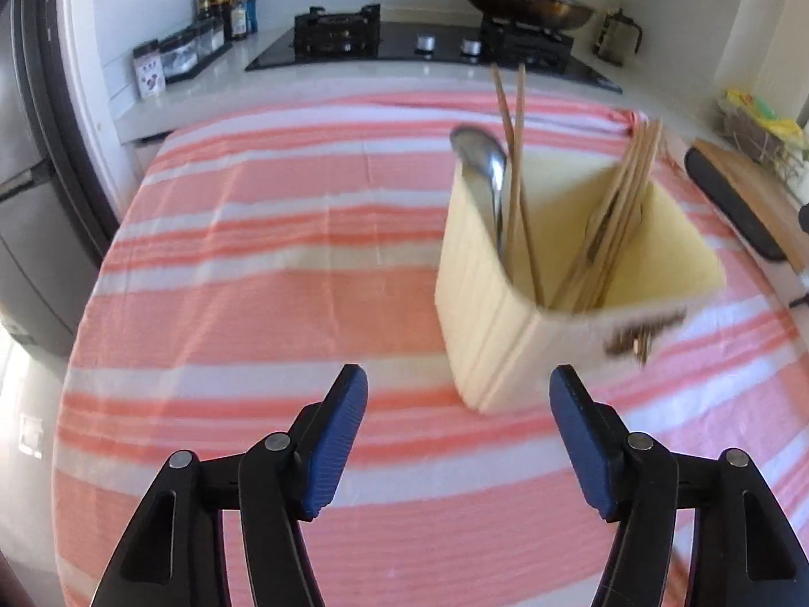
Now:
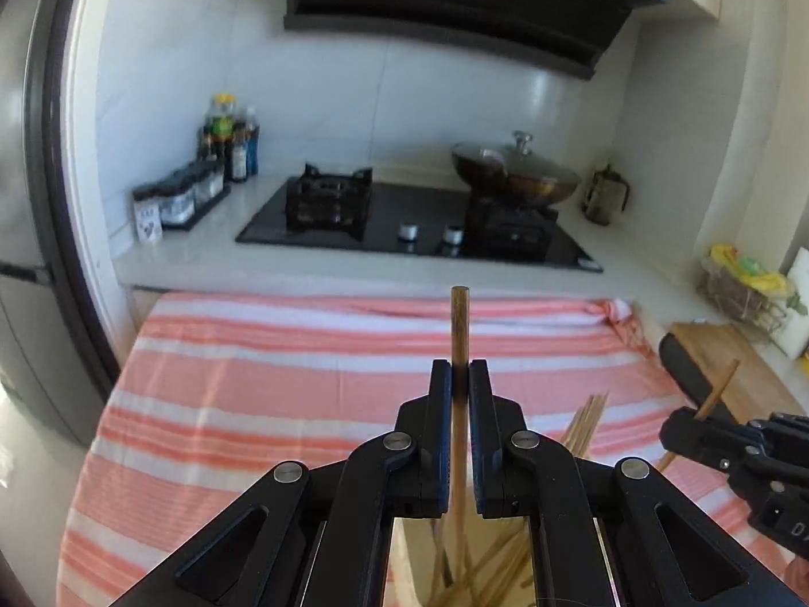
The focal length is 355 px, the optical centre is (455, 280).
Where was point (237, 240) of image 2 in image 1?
[245, 69]
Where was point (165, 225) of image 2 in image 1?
[168, 78]
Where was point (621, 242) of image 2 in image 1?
[636, 80]
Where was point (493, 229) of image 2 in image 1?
[509, 49]
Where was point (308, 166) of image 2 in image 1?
[313, 8]
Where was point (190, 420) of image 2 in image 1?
[202, 223]
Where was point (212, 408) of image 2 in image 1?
[227, 204]
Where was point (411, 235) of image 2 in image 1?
[428, 46]
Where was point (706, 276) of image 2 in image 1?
[723, 117]
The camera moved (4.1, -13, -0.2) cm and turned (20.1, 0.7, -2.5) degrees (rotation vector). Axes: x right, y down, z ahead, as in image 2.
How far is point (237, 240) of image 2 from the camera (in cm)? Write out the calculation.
In image 1: (245, 69)
Lens distortion: too large to triangulate
Depth by eye ≈ 56.1 cm
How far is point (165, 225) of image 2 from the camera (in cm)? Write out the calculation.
In image 1: (168, 78)
Lens distortion: too large to triangulate
Depth by eye ≈ 52.8 cm
